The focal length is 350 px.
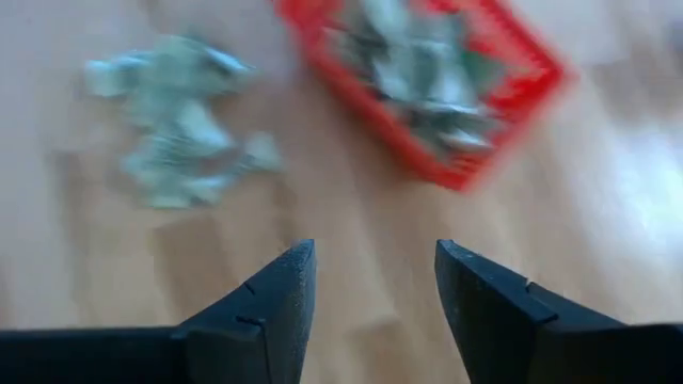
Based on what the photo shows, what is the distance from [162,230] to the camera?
222 millimetres

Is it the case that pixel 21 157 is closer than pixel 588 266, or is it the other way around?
pixel 21 157

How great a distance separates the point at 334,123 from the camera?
0.249 m

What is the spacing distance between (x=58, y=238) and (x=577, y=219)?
359 mm

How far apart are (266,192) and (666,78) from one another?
0.349 meters

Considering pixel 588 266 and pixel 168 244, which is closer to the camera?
pixel 168 244

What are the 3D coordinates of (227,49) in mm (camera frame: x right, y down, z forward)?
(-85, -103, 248)

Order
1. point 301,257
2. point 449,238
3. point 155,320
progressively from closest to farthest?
point 301,257
point 155,320
point 449,238

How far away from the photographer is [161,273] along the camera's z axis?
21.8cm

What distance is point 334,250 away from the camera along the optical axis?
0.235m

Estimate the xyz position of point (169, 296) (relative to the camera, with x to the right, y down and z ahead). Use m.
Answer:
(-0.111, 0.065, 0.217)

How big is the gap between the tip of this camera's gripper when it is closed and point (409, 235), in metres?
0.138

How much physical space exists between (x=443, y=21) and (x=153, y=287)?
251 mm

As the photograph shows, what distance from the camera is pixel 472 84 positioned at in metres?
0.226

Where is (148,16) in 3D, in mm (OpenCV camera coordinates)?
(-141, -126, 245)

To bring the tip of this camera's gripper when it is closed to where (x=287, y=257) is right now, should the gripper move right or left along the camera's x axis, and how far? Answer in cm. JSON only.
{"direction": "left", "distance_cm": 2.6}

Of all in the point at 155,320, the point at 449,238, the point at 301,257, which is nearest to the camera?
the point at 301,257

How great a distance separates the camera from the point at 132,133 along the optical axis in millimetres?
230

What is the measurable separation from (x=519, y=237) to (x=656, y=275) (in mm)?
115

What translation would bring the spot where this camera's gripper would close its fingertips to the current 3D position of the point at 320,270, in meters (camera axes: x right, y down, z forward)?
(-0.027, 0.033, 0.122)

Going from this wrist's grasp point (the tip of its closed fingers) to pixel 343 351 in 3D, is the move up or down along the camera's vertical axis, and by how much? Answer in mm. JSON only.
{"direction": "down", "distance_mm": 84}

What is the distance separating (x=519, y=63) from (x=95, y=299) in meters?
0.311

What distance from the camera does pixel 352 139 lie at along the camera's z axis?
0.817 ft

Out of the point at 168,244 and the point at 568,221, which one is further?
the point at 568,221

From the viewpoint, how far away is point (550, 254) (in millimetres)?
255

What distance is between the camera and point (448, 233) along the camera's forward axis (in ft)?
0.810

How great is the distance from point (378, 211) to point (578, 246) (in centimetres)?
15.6
